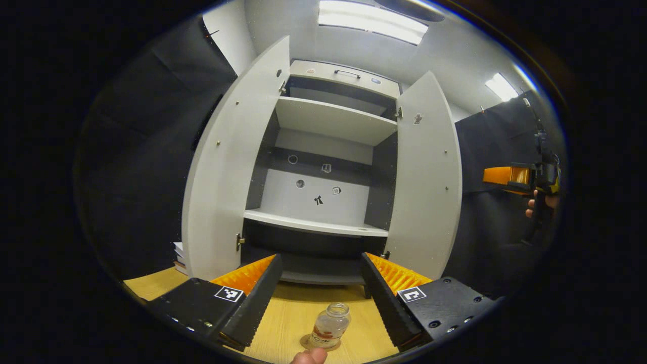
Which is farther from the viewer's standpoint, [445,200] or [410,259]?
[410,259]

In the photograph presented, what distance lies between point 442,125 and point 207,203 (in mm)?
524

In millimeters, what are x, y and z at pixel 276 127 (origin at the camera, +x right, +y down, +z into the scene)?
(-212, -275, 630)

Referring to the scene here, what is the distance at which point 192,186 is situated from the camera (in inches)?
6.29

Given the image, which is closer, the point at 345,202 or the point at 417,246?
the point at 417,246

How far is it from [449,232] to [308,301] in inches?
20.44

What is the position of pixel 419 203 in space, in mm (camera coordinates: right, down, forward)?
(238, 54, 370)

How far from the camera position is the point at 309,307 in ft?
1.320

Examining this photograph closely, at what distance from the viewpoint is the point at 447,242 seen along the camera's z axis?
246 millimetres

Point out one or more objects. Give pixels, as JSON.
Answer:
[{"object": "bottle", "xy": [330, 321]}]

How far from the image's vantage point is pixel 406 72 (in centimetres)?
137.7

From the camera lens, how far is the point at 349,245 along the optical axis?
0.687 metres

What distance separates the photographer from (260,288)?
0.267 feet

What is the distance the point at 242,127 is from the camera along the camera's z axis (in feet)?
0.917

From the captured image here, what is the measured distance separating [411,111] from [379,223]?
47.0cm

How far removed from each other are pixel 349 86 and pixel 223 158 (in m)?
0.561

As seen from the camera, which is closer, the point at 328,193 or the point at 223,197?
the point at 223,197

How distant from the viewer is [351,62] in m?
1.437
